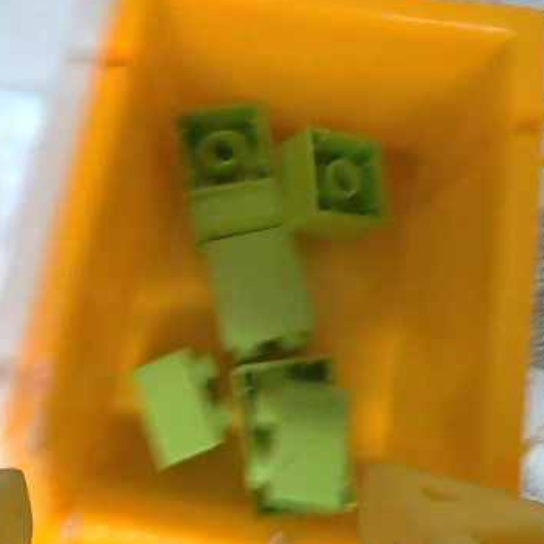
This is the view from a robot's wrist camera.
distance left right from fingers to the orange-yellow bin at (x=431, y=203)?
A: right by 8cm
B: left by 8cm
A

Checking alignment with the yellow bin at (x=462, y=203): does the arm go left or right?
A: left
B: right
B

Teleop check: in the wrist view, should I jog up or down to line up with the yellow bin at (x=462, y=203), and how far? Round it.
Up by 1cm

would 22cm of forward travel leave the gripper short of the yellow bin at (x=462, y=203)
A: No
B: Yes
A

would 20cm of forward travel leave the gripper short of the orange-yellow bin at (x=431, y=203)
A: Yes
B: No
B

